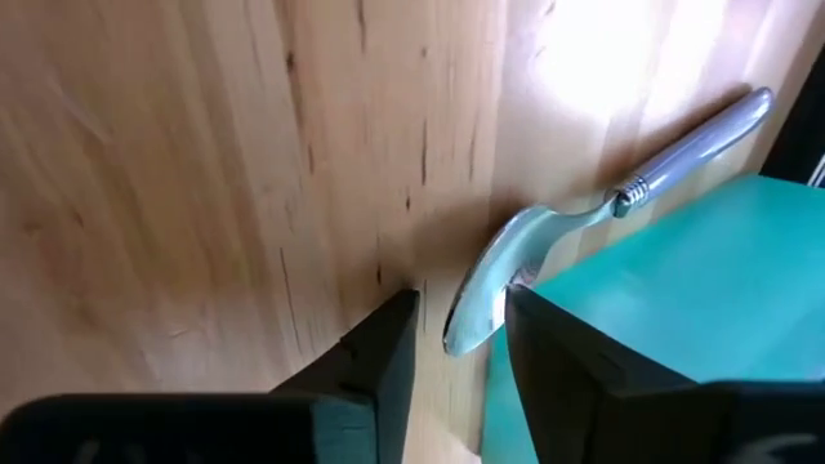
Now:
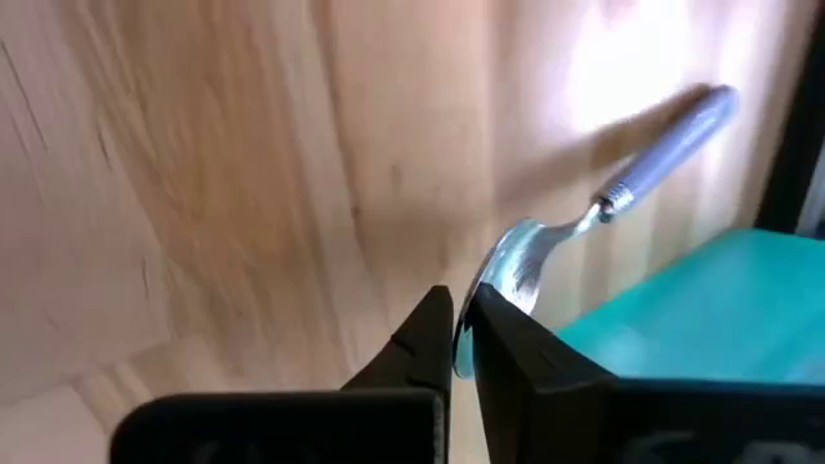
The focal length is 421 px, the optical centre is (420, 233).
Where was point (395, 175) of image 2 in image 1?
[361, 25]
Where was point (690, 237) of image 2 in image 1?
[699, 184]
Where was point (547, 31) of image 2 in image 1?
out of view
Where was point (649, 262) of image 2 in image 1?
[655, 205]
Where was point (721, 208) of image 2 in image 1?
[735, 151]
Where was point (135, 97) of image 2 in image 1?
out of view
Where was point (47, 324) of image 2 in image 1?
out of view
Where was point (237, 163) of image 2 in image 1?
out of view
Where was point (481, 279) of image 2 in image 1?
moved
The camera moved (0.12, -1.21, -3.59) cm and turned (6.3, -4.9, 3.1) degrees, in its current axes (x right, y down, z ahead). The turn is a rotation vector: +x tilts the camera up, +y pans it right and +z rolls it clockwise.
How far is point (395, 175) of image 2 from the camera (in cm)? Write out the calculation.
In image 1: (361, 25)
Lens distortion: small
Without the rotation = (361, 25) rotated by (-6.3, 4.9, -3.1) degrees = (390, 84)
Shift in y = 84 - 175 = -91 px
Pixels from centre = 84 - 233 = -149 px
Depth = (focal length × move down - pixels from centre × move ahead) / shift = (421 × (-1.21) - (-149) × (-3.59)) / (-91) = (-509.41 - 534.91) / (-91) = -1044.32 / (-91) = 11.5 cm
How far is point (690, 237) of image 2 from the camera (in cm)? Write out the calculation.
In image 1: (699, 184)
Lens distortion: small
Without the rotation = (699, 184) rotated by (-6.3, 4.9, -3.1) degrees = (749, 212)
Shift in x = 749 - 690 = 59 px
Pixels from centre = 749 - 420 = 329 px
Depth = (focal length × move right - pixels from centre × move ahead) / shift = (421 × 0.12 - 329 × (-3.59)) / 59 = (50.52 - (-1181.11)) / 59 = 1231.63 / 59 = 20.9 cm
